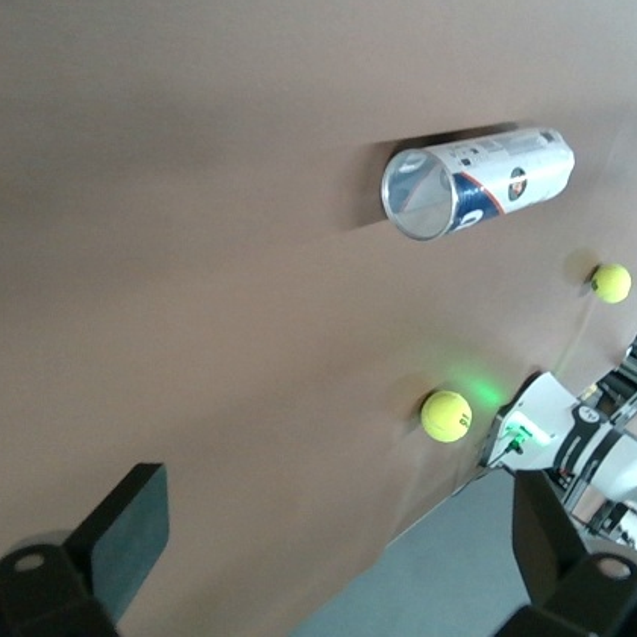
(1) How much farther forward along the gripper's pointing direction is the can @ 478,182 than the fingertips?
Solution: 12.8 inches
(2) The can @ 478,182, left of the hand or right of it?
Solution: right
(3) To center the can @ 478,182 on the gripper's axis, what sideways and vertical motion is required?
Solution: 3.6 inches right, 4.4 inches up
